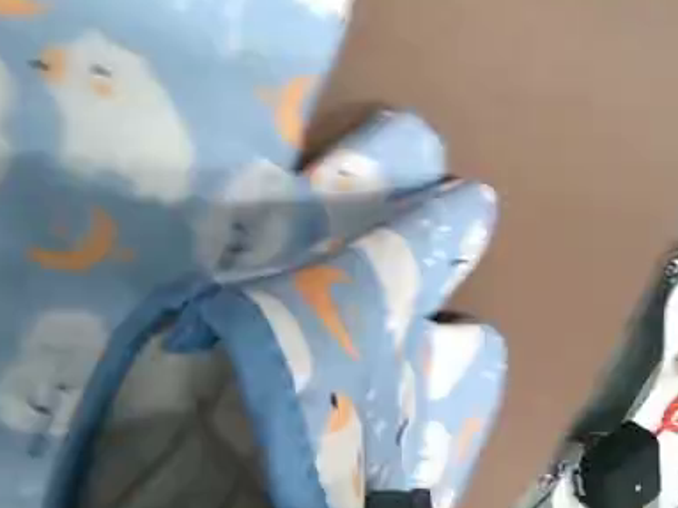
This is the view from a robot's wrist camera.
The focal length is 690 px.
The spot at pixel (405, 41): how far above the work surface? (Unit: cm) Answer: 0.0
